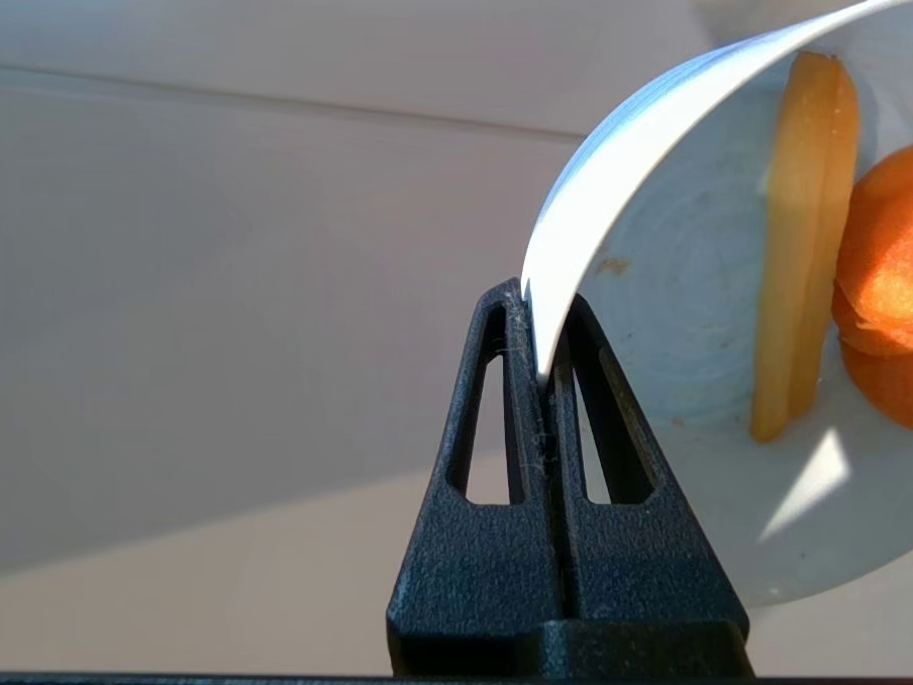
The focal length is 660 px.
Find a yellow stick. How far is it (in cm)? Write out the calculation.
Position in the image: (803, 246)
Edges: (766, 244), (837, 255)
Apparent size = √((837 - 766)² + (255 - 244)²) = 72 px
Actual size ≈ 1.4 cm
Distance = focal length × actual size / apparent size = 660 × 1.4 / 72 = 12.8 cm
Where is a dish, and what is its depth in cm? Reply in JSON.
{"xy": [685, 298], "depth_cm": 16.1}
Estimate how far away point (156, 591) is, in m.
0.23
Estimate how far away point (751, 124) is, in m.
0.14
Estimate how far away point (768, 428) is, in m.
0.17
